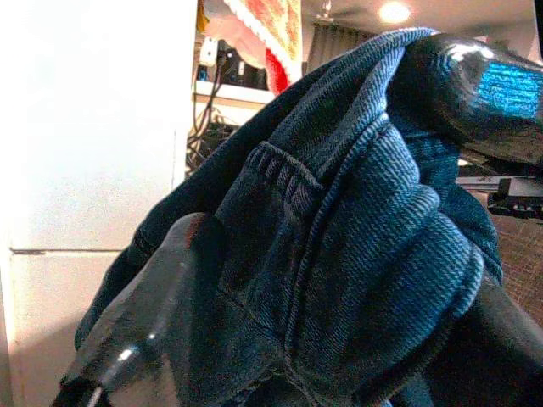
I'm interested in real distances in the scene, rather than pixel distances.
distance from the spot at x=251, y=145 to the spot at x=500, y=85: 7.0 cm.
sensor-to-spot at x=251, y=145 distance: 11.3 cm.
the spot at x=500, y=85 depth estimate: 8.5 cm.
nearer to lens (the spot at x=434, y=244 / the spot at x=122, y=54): The spot at x=434, y=244.
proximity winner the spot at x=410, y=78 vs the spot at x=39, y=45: The spot at x=410, y=78.
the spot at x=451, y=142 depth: 9.6 cm.
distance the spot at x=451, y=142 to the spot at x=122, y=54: 24.4 cm.
